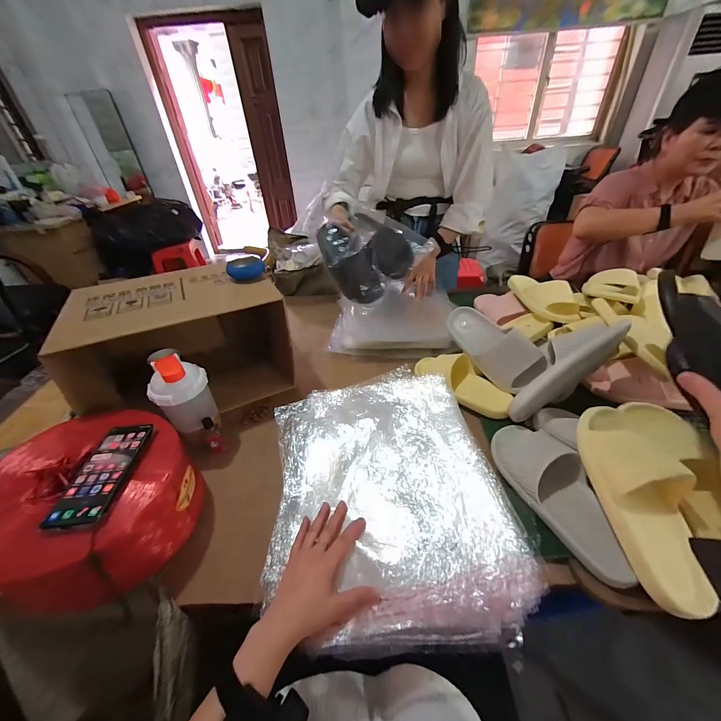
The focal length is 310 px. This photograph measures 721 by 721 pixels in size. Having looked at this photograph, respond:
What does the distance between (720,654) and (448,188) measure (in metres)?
1.429

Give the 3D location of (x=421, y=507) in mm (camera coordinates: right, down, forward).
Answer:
(95, 227, 477)

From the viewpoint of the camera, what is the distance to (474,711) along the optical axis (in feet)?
1.284

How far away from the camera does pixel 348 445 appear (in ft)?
1.877

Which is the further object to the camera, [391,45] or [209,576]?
[391,45]

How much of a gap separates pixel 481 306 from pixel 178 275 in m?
0.869

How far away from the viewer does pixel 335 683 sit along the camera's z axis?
1.456 feet

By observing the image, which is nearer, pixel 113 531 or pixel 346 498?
pixel 113 531

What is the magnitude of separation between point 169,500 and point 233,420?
0.798 ft

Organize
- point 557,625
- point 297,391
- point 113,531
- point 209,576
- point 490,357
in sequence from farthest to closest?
1. point 557,625
2. point 297,391
3. point 490,357
4. point 209,576
5. point 113,531

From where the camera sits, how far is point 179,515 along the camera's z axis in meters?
0.475

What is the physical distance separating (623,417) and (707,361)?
0.591 feet

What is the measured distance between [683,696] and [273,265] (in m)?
1.868

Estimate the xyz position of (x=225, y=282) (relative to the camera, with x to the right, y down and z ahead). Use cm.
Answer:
(-30.9, -17.7, 70.5)

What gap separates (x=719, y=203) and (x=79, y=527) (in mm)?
1598

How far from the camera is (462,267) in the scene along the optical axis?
2.103m

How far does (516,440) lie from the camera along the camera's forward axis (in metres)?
0.573

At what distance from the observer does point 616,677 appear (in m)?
0.824

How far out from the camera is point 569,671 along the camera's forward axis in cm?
85.2

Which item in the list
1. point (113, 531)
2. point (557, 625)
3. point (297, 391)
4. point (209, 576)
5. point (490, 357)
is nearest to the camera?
point (113, 531)

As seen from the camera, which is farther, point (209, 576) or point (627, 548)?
point (209, 576)

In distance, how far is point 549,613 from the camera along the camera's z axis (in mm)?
930

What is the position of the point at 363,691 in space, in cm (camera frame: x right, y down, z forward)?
(0.4, 48.4, 45.1)
